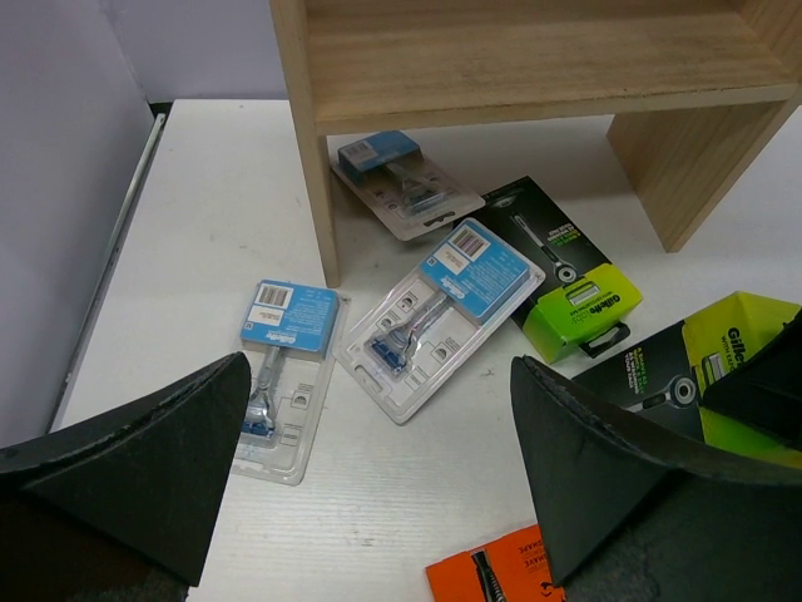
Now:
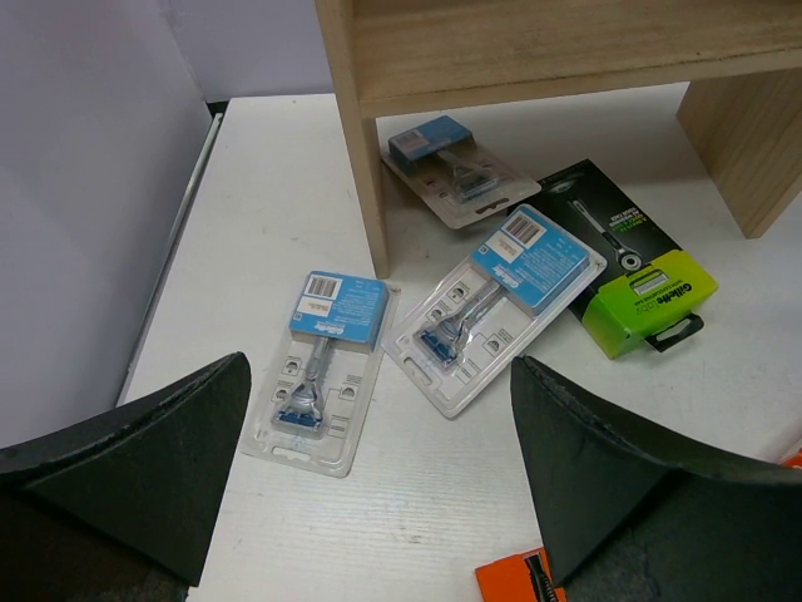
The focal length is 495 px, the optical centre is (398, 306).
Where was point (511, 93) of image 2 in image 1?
[460, 118]
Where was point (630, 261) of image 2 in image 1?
[566, 274]
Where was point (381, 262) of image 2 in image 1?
[332, 272]
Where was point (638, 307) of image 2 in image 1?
[573, 317]
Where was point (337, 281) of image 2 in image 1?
[288, 290]
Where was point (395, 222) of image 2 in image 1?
[345, 232]
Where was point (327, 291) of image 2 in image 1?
[278, 300]
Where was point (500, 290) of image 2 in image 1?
[447, 300]
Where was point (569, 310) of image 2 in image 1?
[511, 319]
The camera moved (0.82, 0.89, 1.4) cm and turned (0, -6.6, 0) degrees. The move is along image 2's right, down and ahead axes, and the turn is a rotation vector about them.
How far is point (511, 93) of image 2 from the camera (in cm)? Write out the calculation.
Match in image 1: (460, 118)
Lens distortion: small
Corrected for the turn = (460, 118) rotated by (0, 6.6, 0) degrees = (519, 114)
Shift in y = 114 - 93 = 21 px
Pixels from centre = 114 - 306 = -192 px
Depth = (focal length · move down - pixels from centre · move ahead) / shift = (495 · 0.89 - (-192) · 1.4) / 21 = (440.55 - (-268.8)) / 21 = 709.35 / 21 = 33.8 cm
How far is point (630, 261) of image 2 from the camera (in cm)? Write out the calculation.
Match in image 1: (566, 274)
Lens distortion: small
Corrected for the turn = (566, 274) rotated by (0, 6.6, 0) degrees = (632, 272)
Shift in y = 272 - 261 = 11 px
Pixels from centre = 272 - 306 = -34 px
Depth = (focal length · move down - pixels from centre · move ahead) / shift = (495 · 0.89 - (-34) · 1.4) / 11 = (440.55 - (-47.6)) / 11 = 488.15 / 11 = 44.4 cm
